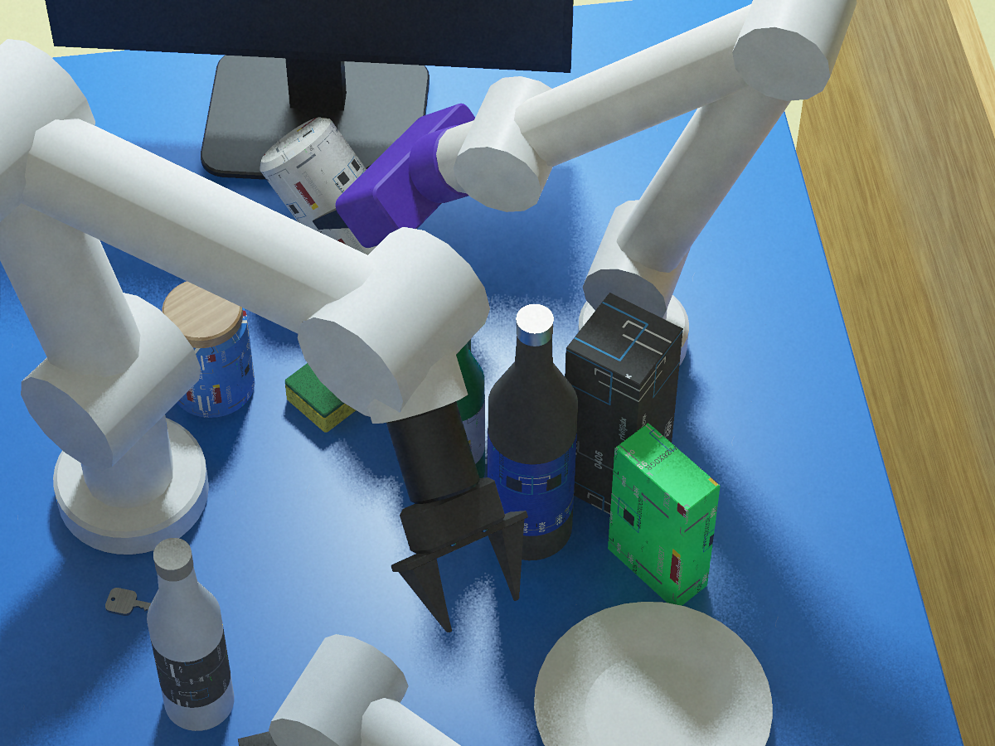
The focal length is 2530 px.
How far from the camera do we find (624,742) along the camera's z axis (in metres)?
2.14

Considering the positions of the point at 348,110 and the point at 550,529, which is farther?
the point at 348,110

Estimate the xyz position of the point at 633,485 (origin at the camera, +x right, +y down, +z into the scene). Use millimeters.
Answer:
(115, 95, 2152)

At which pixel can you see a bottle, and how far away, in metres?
(535, 438), 2.108 metres

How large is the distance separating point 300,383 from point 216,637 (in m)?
0.35

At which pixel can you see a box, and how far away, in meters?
(662, 515), 2.140 meters

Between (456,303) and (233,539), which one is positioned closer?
(456,303)

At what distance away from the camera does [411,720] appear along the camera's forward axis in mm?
1593

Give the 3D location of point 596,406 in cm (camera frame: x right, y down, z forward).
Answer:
(8.5, 2.9, 217.2)

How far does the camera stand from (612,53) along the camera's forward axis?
8.633ft

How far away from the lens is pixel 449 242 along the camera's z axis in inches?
97.55

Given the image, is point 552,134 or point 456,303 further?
point 552,134

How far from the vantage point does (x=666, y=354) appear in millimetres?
2138

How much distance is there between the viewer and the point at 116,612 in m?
2.22

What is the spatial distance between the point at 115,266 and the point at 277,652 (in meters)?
0.47

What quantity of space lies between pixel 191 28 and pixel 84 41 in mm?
112

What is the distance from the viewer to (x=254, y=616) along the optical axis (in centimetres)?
222.2

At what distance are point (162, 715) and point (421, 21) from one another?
2.374 ft

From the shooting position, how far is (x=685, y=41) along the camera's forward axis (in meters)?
2.04
